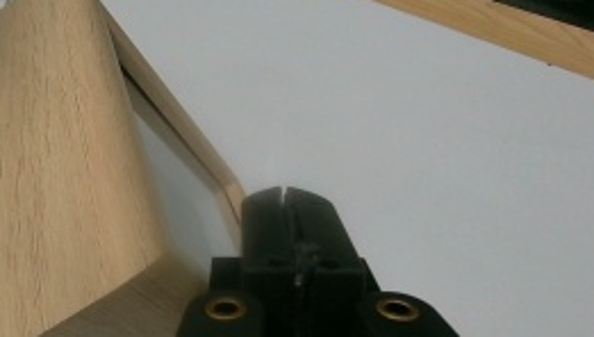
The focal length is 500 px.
**Question:** When you look at this picture and think about how far things are from the camera, which would you say is nearer, the spot at pixel column 203, row 124 or the spot at pixel column 269, row 212?
**Answer:** The spot at pixel column 269, row 212, by the look of it.

**Question:** When you look at this picture and think about how far things are from the camera, which would you say is nearer, the spot at pixel column 433, row 203 or the spot at pixel column 497, row 310?
**Answer:** The spot at pixel column 497, row 310, by the look of it.

**Question:** When you look at this picture and think about how far things are from the camera, which would you say is nearer, the spot at pixel column 224, row 128 or the spot at pixel column 517, row 228?
**Answer:** The spot at pixel column 517, row 228, by the look of it.

**Question:** Can you tell how far the spot at pixel column 444, row 203 is from the camera? Use centimetres.
**Answer:** It's roughly 24.4 cm from the lens.

**Question:** Let me check the distance from the spot at pixel column 203, row 124 to the spot at pixel column 444, row 203. Use centimetres.
**Answer:** Best guess: 13.7 cm.

**Question:** What distance is there between the spot at pixel column 269, row 212 and the spot at pixel column 224, row 128? Use centimetres.
**Answer:** About 19.3 cm, straight-line.

**Question:** Distance of the spot at pixel column 497, row 310 relative to the spot at pixel column 433, row 203? Use centimetres.
**Answer:** Straight line: 5.9 cm.

